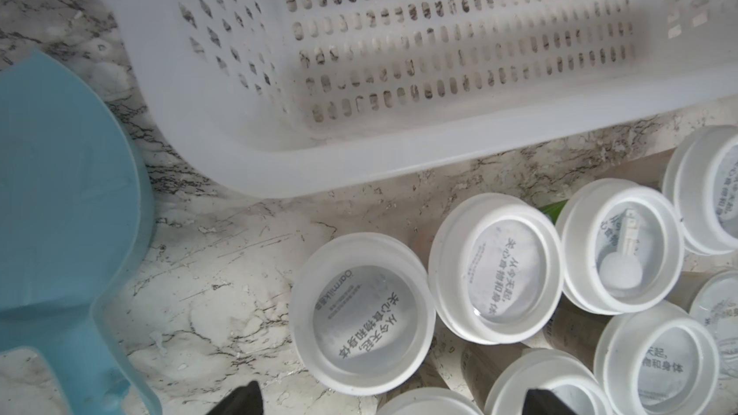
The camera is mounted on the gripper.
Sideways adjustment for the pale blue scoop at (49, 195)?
left: 8 inches
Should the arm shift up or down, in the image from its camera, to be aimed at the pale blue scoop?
up
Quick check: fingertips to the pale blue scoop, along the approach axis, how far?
4 inches
